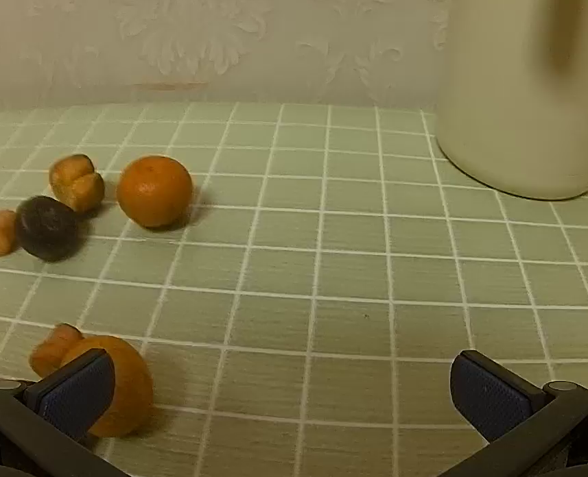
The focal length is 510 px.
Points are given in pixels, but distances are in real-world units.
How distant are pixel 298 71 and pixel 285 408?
30.6 cm

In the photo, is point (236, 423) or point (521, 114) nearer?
point (236, 423)

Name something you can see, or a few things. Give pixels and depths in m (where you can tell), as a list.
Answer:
- tall cream jug (546, 18): 0.238 m
- orange fruit (126, 395)

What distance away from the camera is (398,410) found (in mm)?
208

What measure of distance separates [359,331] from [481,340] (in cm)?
6.0

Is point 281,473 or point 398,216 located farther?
point 398,216

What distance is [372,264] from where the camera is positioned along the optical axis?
275 mm

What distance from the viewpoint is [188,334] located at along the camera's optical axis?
0.785ft

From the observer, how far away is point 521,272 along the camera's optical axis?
26.7 centimetres

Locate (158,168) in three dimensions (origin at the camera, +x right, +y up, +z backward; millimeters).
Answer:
(-77, 40, -283)

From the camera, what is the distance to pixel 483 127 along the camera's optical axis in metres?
0.306

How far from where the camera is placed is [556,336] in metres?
0.233

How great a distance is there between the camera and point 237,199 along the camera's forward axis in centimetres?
31.9

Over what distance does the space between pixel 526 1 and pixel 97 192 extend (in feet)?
0.905

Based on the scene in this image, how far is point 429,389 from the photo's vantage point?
0.215m

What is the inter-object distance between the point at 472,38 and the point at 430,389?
208mm

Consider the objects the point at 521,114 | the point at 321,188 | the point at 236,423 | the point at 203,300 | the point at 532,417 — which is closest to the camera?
the point at 532,417

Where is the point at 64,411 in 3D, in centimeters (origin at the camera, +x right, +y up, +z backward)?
(-4.9, -3.7, -9.7)
